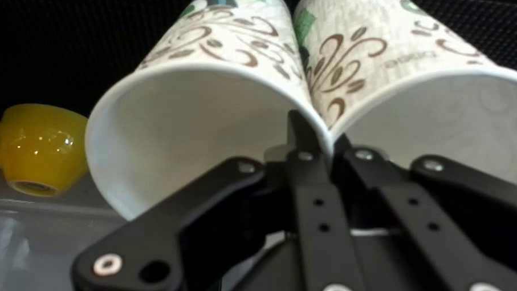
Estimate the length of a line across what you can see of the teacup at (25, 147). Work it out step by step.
Actual size ≈ 8.6 cm
Opposite edges: (25, 104), (27, 194)
Size in the image = √((27 - 25)² + (194 - 104)²) = 90 px
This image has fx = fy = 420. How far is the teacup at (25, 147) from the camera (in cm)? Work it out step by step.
Depth = focal length · actual size / size in the image = 420 · 8.6 / 90 = 40.1 cm
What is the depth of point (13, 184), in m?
0.37
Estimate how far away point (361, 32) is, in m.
0.17
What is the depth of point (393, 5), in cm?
18.1
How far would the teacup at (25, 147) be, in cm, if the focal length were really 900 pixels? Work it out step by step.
Depth = focal length · actual size / size in the image = 900 · 8.6 / 90 = 86.0 cm
